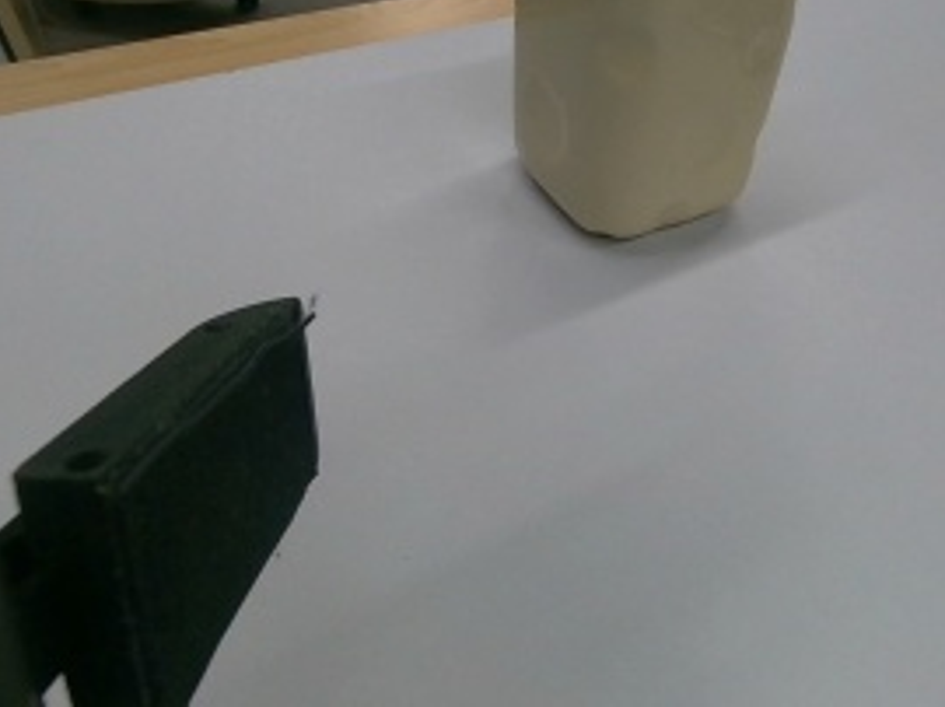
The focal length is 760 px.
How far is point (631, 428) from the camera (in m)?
0.23
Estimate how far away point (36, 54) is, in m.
1.25
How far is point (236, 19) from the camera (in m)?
1.70
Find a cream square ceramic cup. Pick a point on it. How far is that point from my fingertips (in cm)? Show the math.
Where the fingertips would meet: pixel (637, 330), depth ≈ 11.2 cm
Cream square ceramic cup: pixel (656, 54), depth ≈ 23.7 cm
Forward = object depth − fingertip depth = 23.7 − 11.2 = 12.5 cm
Right of the fingertips ≈ 1.8 cm
Down from the fingertips ≈ -7.9 cm
Distance = √(forward² + right² + down²) = √(12.5² + 1.8² + (-7.9)²) = 14.9 cm
